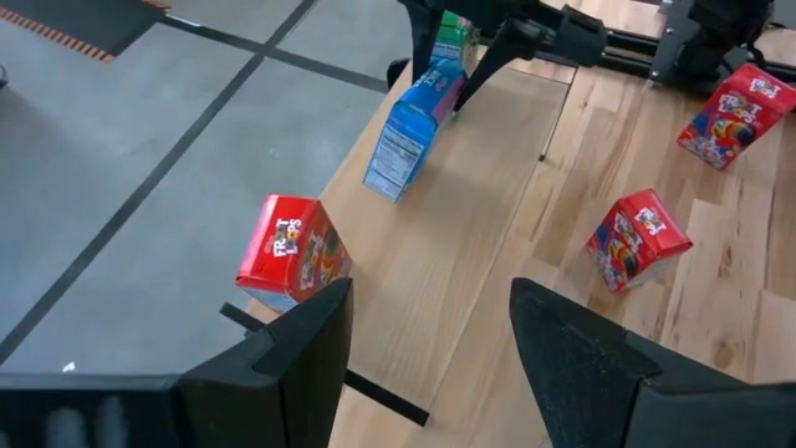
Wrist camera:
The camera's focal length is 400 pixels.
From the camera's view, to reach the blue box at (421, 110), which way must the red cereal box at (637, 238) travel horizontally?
left
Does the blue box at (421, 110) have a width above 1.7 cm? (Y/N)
Y
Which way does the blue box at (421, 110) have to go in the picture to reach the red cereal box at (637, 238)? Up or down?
down
